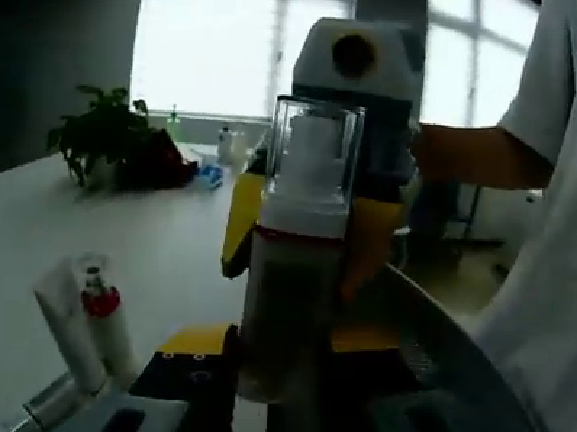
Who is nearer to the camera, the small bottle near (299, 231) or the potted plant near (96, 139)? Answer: small bottle
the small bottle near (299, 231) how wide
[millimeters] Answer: 27
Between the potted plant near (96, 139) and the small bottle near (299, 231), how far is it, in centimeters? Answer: 96.4
